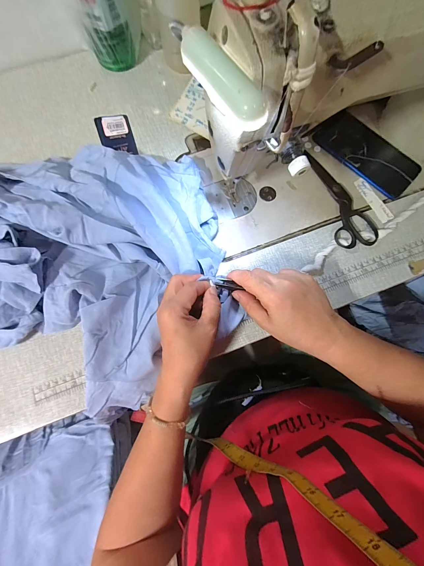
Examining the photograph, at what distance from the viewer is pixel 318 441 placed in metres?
0.261

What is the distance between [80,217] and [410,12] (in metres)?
0.350

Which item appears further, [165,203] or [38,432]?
[38,432]

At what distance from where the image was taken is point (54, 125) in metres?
0.407

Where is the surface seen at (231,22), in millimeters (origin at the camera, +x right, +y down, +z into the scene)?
(13, -172, 174)

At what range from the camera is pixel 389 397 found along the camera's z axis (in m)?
0.295

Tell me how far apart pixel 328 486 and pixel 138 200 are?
1.183ft

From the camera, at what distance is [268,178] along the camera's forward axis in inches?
15.58

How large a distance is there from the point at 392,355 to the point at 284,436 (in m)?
0.151

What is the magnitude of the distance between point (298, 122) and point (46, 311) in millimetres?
337

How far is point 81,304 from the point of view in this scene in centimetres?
31.3

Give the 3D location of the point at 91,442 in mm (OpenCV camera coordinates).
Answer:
(-223, 296, 488)

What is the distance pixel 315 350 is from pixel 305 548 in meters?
0.156

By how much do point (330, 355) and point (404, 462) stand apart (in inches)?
3.94

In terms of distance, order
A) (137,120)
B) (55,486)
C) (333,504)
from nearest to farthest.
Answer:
1. (333,504)
2. (137,120)
3. (55,486)

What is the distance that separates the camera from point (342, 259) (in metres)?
0.366

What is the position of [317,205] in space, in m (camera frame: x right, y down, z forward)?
(0.154, -0.114, 0.385)

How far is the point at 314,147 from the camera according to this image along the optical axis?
1.335ft

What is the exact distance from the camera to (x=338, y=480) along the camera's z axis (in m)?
0.223

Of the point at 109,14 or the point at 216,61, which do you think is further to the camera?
the point at 109,14

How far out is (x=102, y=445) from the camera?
492 millimetres

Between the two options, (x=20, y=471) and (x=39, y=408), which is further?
(x=20, y=471)

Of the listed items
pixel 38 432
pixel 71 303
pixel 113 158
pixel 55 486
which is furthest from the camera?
pixel 38 432
